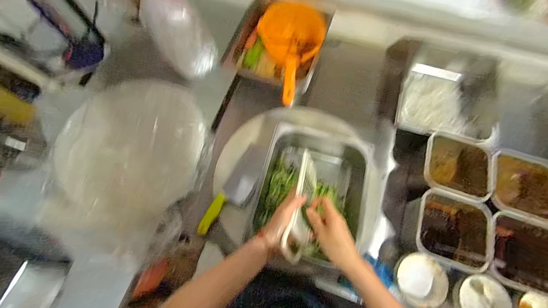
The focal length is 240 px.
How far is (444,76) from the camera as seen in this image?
2.503 feet

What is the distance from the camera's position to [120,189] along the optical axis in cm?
57.1

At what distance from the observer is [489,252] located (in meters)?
0.538

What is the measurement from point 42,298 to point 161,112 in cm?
50.1

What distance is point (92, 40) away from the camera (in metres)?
0.819

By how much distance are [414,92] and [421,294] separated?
0.557 meters

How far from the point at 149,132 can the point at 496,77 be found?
102.1 cm

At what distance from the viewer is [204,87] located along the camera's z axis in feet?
2.484

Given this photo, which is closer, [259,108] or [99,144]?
[99,144]

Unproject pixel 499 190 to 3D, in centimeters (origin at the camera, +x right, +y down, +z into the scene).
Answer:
(63.6, 10.4, 68.0)

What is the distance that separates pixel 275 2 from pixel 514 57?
68.7 cm

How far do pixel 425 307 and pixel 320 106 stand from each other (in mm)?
642

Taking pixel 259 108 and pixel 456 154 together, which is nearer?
pixel 456 154

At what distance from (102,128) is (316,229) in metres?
0.637

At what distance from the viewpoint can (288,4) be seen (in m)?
0.707

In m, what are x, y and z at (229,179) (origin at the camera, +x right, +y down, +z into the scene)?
(-0.132, 0.076, 0.712)

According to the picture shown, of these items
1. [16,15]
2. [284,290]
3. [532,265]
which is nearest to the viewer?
[284,290]

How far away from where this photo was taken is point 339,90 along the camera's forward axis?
88.0 cm

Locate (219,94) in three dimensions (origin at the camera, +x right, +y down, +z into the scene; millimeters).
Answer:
(-172, -188, 760)

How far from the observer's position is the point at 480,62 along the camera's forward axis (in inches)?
28.72

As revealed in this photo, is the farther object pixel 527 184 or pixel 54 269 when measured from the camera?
pixel 527 184

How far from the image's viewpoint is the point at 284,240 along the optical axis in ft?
1.422

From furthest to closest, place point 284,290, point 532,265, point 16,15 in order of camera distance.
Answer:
point 16,15, point 532,265, point 284,290
